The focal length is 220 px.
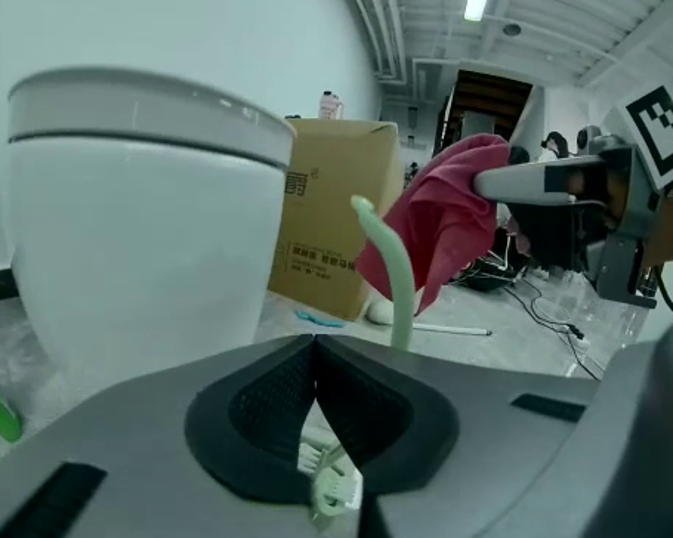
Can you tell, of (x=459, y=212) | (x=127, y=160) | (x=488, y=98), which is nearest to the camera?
(x=127, y=160)

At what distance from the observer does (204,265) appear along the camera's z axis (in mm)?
146

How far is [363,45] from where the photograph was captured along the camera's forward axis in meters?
2.007

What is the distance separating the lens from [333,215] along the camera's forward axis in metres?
0.687

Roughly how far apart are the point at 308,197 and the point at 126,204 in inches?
24.85

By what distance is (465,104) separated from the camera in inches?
119.61

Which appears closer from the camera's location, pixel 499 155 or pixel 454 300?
pixel 499 155

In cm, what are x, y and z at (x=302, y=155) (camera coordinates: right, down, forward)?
(-10.9, -36.8, 65.8)

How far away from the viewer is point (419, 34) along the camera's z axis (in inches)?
78.97

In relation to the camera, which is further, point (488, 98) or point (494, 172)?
point (488, 98)

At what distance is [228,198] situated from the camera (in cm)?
14.7

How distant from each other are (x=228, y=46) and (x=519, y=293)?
7.651 feet

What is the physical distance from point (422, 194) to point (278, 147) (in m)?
0.138

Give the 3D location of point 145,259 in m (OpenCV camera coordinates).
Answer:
(-0.118, -0.002, 0.112)

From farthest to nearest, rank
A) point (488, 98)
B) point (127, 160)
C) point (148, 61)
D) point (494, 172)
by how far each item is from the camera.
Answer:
point (488, 98)
point (148, 61)
point (494, 172)
point (127, 160)

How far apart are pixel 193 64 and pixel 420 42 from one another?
11.243 ft

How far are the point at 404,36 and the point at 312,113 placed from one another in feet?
7.907

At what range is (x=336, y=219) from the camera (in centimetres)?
68.8

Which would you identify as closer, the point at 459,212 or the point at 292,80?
the point at 459,212

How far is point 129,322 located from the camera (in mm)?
115

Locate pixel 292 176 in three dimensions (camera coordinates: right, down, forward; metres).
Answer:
(-0.147, -0.307, 0.688)

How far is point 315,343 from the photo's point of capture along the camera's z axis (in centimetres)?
10.7

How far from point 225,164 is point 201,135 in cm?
2.7
